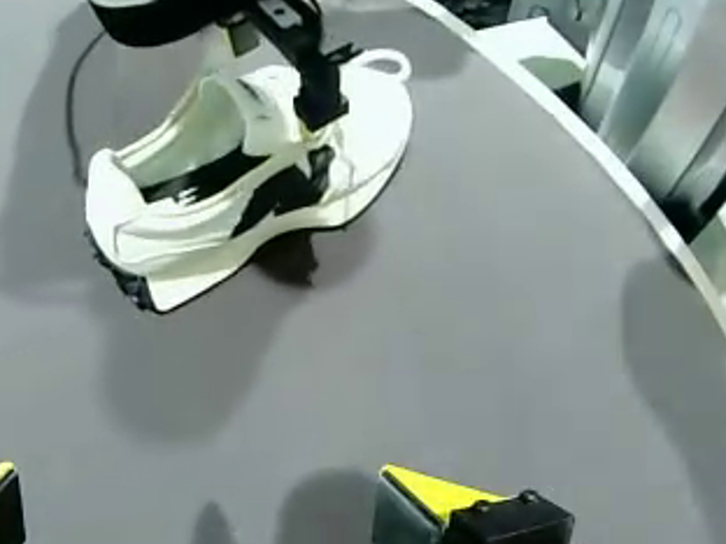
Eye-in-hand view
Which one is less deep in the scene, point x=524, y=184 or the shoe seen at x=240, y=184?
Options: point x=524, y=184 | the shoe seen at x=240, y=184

the shoe seen at x=240, y=184

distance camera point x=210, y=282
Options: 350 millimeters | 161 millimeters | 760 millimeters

350 millimeters

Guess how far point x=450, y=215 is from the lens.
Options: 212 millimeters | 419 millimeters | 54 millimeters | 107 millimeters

419 millimeters

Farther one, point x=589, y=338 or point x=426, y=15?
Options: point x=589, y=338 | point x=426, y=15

point x=426, y=15

